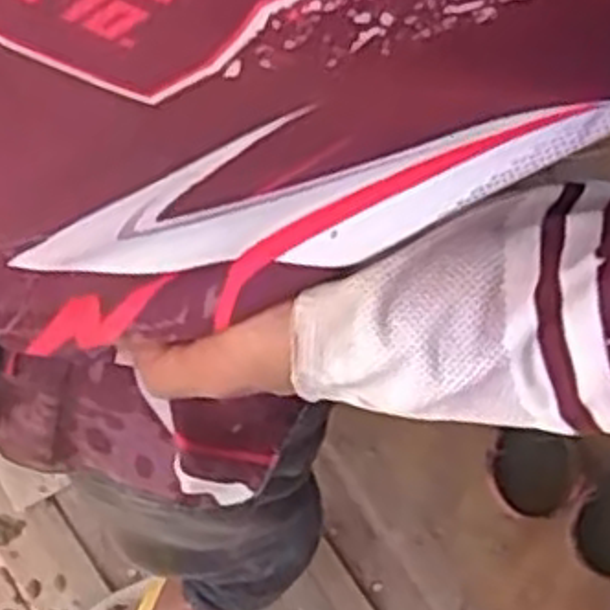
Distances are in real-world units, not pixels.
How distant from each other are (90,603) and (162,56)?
1.195 m

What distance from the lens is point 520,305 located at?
35.6 cm

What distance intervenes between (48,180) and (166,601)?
1.071m

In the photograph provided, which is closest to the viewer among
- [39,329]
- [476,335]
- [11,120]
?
[11,120]

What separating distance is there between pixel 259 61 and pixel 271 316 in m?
0.155

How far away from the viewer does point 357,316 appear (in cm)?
36.7

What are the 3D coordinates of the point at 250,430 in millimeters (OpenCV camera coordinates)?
(-26, 59, 532)

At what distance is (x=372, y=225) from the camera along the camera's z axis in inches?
14.04

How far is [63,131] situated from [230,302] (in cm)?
11.8

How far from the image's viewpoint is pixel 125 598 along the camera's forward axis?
4.315ft

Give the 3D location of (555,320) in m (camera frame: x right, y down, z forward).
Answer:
(0.076, 0.005, 0.354)

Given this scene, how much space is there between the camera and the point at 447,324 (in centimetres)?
36.3

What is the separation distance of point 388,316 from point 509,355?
0.039m

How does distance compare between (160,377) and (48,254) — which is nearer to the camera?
(48,254)

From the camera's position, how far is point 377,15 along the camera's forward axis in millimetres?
219

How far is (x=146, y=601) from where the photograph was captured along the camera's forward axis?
4.307 feet

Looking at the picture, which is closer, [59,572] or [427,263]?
[427,263]

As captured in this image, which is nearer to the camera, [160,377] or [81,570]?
[160,377]

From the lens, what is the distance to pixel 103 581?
1328 mm

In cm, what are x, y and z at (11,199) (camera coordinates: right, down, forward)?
(-8.3, -3.0, 31.7)

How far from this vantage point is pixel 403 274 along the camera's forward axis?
1.208 feet

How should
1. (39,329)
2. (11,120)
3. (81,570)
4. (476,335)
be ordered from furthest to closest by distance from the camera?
(81,570)
(39,329)
(476,335)
(11,120)
